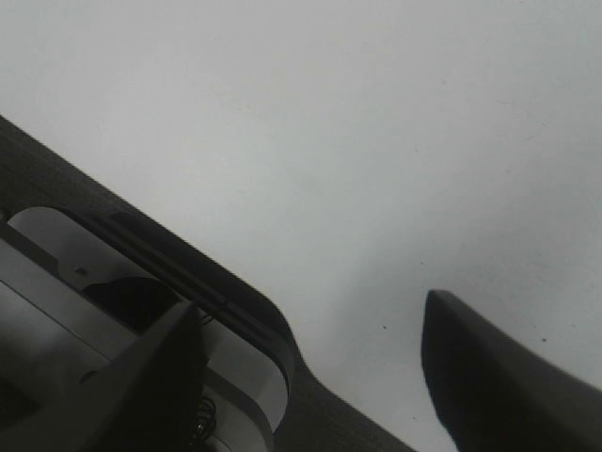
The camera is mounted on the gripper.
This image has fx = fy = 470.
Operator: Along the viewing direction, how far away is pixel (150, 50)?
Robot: 296 millimetres
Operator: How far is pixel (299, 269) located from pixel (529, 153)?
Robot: 148 millimetres
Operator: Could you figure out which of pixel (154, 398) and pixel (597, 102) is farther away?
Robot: Pixel (597, 102)
